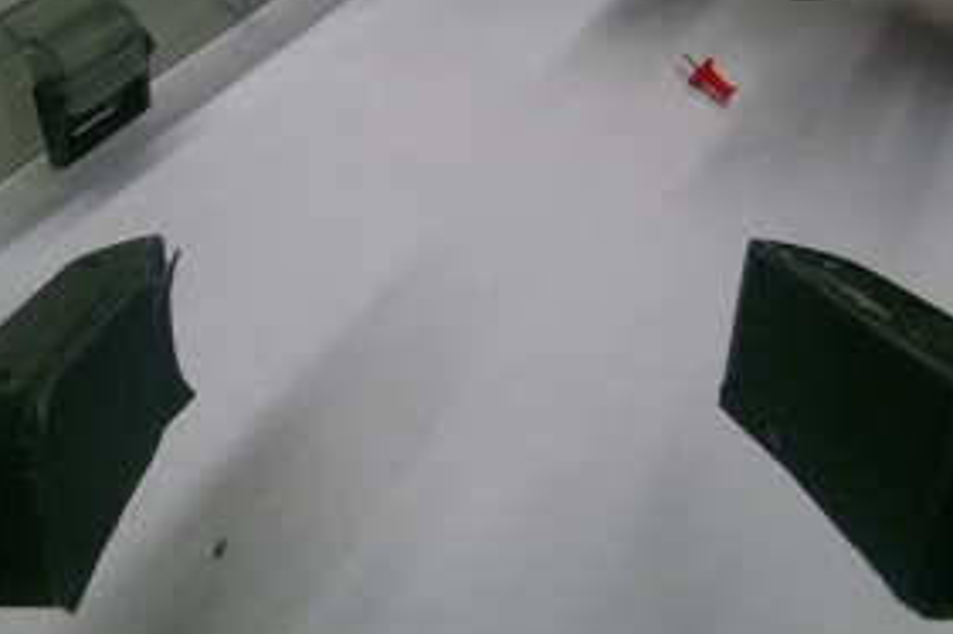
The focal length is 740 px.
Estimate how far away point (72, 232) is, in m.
0.158
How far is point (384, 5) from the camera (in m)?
0.221
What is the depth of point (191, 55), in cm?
19.2
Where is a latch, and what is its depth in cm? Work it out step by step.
Position in the image: (89, 59)
Opposite edges: (39, 113), (151, 38)
Size in pixels = √((151 − 39)² + (113 − 38)²) = 135 px
True size ≈ 2.8 cm
Distance = focal length × true size / size in pixels = 740 × 2.8 / 135 = 15.3 cm
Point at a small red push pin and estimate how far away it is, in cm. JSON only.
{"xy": [707, 79], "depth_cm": 22.8}
